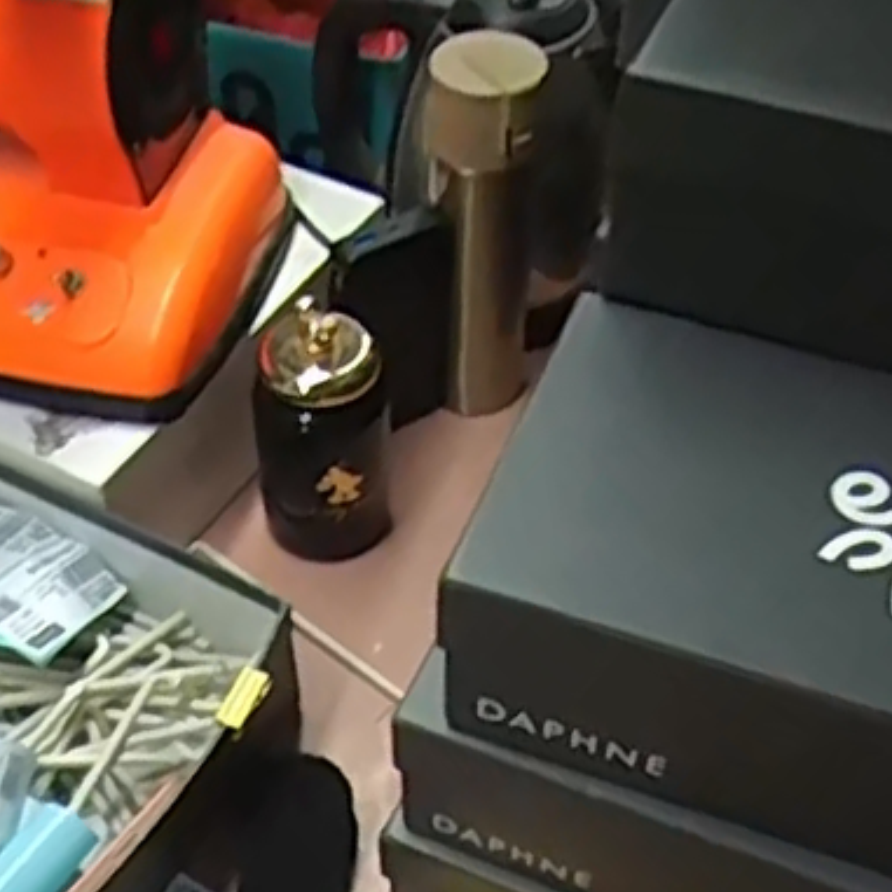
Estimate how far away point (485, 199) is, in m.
0.787
